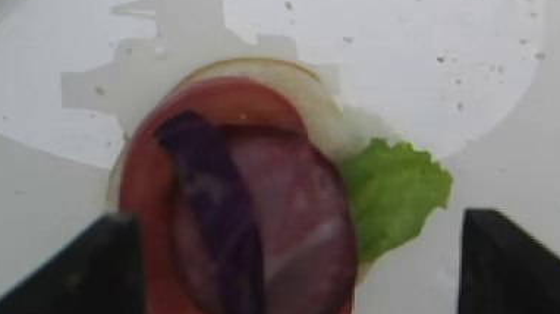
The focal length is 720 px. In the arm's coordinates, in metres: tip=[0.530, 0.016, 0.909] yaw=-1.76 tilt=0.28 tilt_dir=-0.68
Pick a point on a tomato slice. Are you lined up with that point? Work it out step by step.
Tomato slice: at (232, 100)
Spot straight below the gripper: (259, 157)
Gap right in the picture ≈ -0.006 m
Gap up in the picture ≈ 0.016 m
Picture right, in the arm's axes = (cos(yaw), sin(yaw)) = (cos(-1.76), sin(-1.76)) = (-0.188, -0.982)
Picture up, in the arm's axes = (-sin(yaw), cos(yaw)) = (0.982, -0.188)
Move = gap right × picture right + gap up × picture up = -0.006 × (-0.188, -0.982) + 0.016 × (0.982, -0.188) = (0.017, 0.003) m
Goal = tip + move = (0.530, 0.016) + (0.017, 0.003) = (0.547, 0.019) m
Length of the move = √(0.017² + 0.003²) = 0.017 m
Lined up (within 0.02 m)? 0.017 < 0.02, so yes
